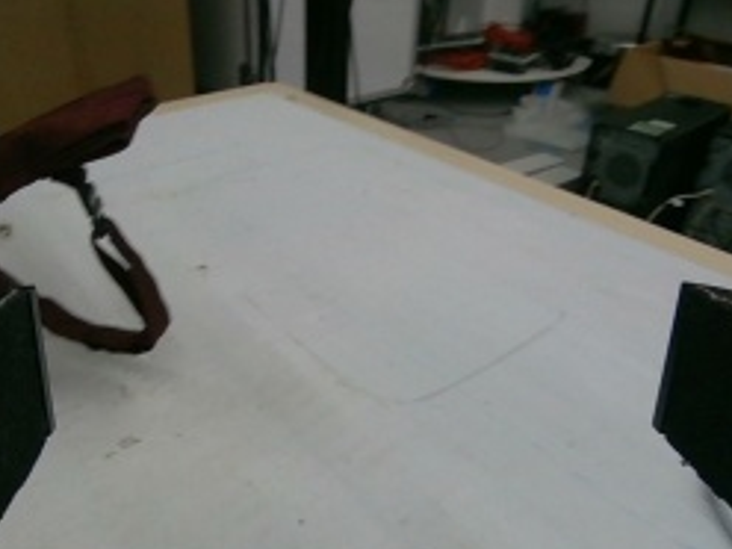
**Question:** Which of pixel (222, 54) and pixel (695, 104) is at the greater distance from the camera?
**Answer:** Pixel (222, 54).

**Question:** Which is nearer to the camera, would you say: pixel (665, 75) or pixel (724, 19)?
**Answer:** Pixel (665, 75).

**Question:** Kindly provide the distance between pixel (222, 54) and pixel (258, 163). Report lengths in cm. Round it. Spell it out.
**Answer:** Two hundred nine centimetres.

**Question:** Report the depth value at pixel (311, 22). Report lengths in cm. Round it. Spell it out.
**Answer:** One hundred forty-eight centimetres.

